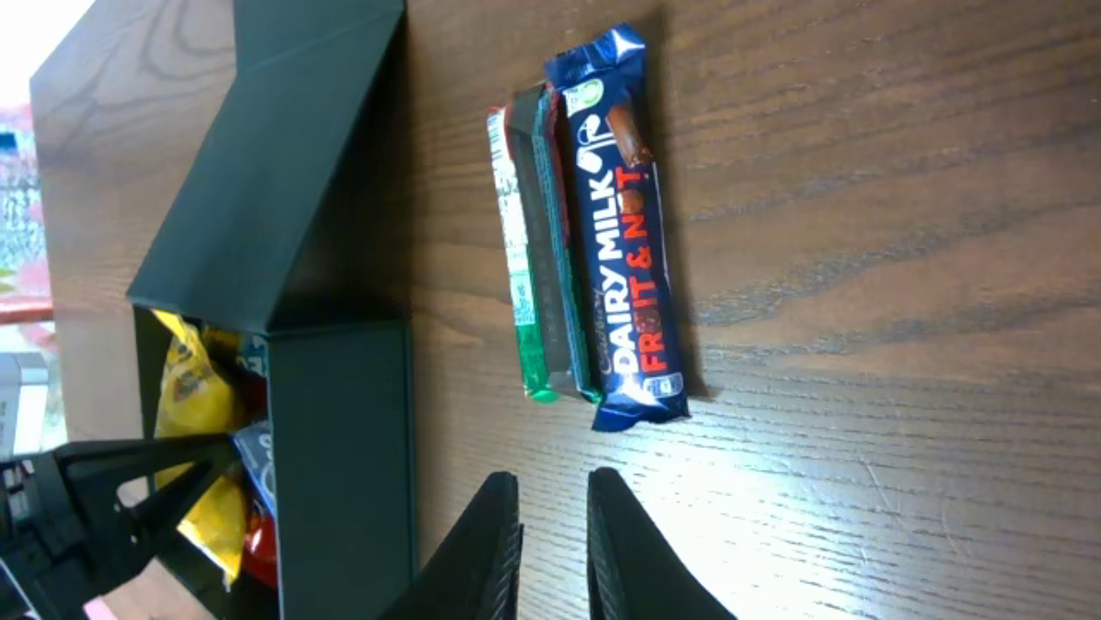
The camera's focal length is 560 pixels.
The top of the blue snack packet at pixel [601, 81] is 2 centimetres above the work surface.
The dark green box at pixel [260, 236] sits 28 centimetres from the camera.
